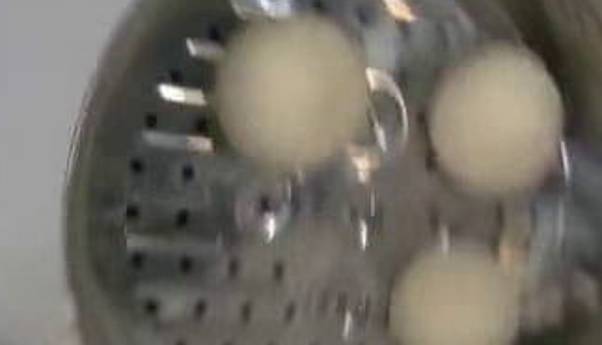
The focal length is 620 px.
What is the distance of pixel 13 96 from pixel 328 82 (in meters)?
0.247

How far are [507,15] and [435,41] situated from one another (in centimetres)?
4.0

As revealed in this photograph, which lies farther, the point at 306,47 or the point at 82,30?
the point at 82,30

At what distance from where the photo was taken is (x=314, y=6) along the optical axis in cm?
31.5

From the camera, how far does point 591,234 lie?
0.340 meters

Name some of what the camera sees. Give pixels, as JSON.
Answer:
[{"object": "tray", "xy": [252, 263]}]

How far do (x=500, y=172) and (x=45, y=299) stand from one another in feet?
1.029

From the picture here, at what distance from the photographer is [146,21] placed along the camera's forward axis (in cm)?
27.4

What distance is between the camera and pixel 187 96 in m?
0.301

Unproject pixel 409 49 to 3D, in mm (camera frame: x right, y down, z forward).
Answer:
(57, -64, 332)

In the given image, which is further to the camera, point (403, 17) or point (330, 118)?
point (403, 17)

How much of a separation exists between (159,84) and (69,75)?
0.166m

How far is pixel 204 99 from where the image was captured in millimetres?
303

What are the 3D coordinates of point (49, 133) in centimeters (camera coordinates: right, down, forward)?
(-17.0, -2.6, 42.5)

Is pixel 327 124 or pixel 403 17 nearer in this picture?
pixel 327 124

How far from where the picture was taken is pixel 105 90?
0.267 metres

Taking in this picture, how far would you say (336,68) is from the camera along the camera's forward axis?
0.278 m

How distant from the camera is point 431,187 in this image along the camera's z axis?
338 millimetres
